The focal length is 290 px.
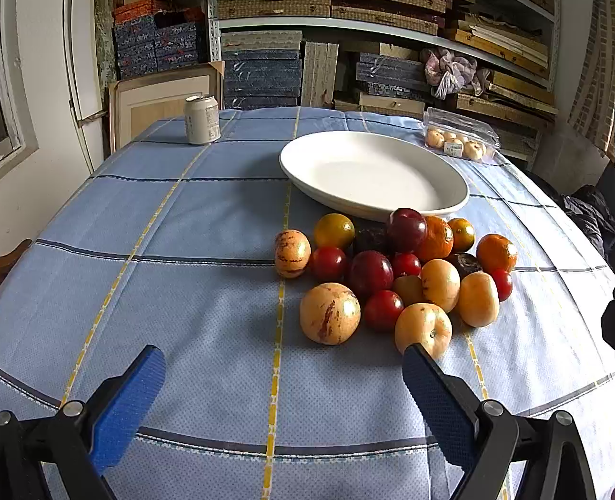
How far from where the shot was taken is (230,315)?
21.8 cm

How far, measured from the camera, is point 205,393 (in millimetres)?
167

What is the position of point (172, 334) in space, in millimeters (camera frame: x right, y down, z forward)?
(-102, 64, 199)

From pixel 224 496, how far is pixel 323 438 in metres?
0.070

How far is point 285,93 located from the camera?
133.0 cm

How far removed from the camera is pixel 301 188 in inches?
12.70

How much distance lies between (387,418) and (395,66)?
59.53 inches

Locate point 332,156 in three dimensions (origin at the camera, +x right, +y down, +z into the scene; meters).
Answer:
(0.040, -0.145, 0.439)

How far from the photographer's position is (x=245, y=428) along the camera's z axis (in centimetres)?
15.2

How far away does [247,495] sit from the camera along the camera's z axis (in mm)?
118

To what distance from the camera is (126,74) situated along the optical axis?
1.206 meters

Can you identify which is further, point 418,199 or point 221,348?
point 418,199

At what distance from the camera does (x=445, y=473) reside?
129mm

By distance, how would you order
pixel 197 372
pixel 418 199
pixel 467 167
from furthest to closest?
pixel 467 167 > pixel 418 199 > pixel 197 372

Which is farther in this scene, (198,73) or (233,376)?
(198,73)

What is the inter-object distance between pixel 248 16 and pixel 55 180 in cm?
119.0

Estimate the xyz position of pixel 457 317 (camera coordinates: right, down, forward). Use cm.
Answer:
(13.2, 5.6, 22.7)

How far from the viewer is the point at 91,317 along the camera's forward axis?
0.199 metres

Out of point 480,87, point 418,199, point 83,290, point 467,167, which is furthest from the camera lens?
point 480,87

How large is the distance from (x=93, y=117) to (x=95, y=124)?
5.2 cm

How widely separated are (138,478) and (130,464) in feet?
0.035

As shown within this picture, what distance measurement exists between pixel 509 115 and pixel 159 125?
5.233 feet

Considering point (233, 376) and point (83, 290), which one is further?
point (83, 290)
